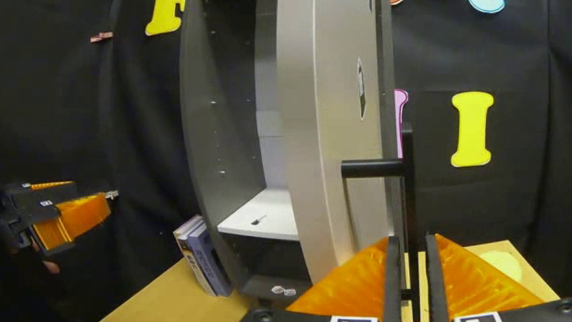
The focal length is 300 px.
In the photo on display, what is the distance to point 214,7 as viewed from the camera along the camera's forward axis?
1.594 feet

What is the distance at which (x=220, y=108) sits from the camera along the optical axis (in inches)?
22.10

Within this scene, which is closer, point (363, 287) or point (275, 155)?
point (363, 287)

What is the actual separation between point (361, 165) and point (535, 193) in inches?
42.65

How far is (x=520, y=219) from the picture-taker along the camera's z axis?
0.843 metres

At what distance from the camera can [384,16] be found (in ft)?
1.101

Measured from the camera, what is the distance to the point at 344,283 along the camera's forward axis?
0.103 m

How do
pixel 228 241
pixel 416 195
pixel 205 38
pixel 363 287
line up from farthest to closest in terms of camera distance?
pixel 416 195
pixel 228 241
pixel 205 38
pixel 363 287

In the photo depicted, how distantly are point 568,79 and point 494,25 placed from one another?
0.324 meters

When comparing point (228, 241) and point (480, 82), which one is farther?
point (480, 82)

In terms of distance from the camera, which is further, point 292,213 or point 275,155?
point 275,155

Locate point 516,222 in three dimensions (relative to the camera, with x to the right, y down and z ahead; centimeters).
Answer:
(81.9, 31.9, 85.1)

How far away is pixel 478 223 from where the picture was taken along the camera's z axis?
2.927 ft

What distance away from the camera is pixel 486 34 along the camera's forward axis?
67.5cm

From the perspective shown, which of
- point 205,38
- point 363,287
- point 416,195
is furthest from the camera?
point 416,195

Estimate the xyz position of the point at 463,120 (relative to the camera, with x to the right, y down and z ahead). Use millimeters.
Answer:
(547, -131, 791)

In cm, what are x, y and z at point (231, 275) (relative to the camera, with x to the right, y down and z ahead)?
(-13.5, 27.0, 58.3)

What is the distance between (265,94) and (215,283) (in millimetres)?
551

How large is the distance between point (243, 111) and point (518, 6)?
92.9 cm

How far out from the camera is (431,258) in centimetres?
10.5

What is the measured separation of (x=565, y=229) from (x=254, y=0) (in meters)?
1.227

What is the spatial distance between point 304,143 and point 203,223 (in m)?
0.683

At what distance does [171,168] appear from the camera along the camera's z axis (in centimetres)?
98.7
